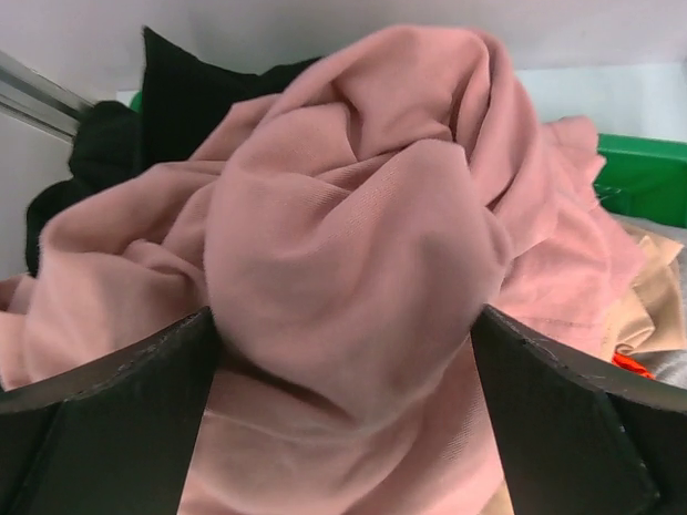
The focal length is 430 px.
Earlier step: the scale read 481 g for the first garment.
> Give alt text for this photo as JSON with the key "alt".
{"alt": "Crumpled pink fabric between two dark gripper fingers, with black and beige cloth nearby"}
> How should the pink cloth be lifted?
Pinch a fold and lift slowly
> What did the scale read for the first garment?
481 g
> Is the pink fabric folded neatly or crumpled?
The pink fabric is crumpled.
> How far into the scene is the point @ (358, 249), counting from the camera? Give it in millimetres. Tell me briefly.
Maybe 125 mm.
